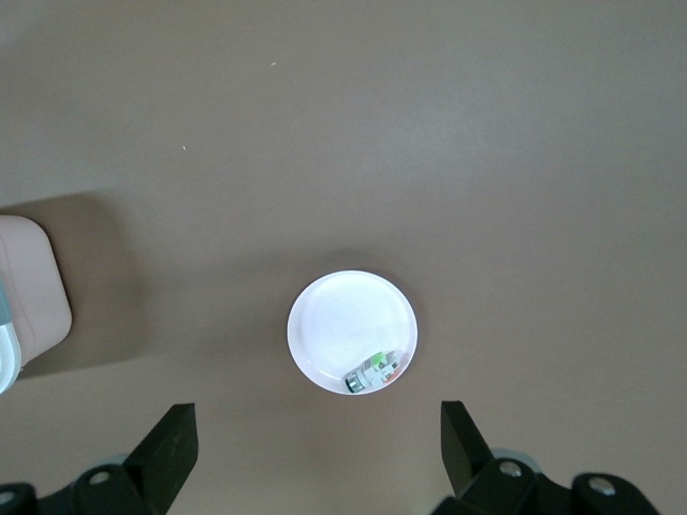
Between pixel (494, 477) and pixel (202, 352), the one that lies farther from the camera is pixel (202, 352).
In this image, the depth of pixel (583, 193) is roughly 56 centimeters.
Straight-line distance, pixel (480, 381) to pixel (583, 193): 30 centimeters.
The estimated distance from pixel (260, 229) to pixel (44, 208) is 32 centimeters.
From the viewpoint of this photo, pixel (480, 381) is 61 centimeters away.
